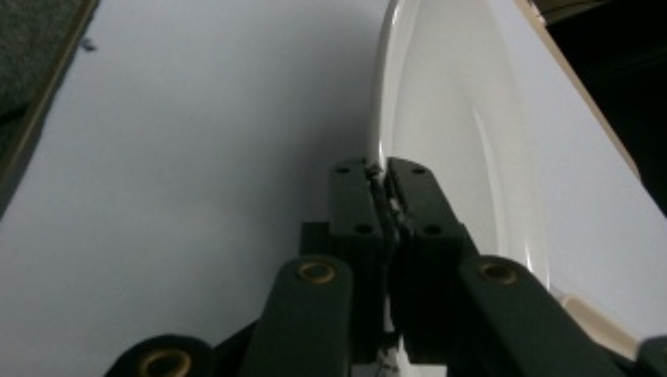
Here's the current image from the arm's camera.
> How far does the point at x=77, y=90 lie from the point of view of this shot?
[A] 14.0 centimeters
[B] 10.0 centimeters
B
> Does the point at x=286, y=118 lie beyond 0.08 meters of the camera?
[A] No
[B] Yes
B
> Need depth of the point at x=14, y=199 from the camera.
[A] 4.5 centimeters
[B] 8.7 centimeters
B
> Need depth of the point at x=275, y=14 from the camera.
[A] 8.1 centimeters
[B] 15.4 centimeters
B
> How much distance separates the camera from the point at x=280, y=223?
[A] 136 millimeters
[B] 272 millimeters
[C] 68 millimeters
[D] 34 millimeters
A
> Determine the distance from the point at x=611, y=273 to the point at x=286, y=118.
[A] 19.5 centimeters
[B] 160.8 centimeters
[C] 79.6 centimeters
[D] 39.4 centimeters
D
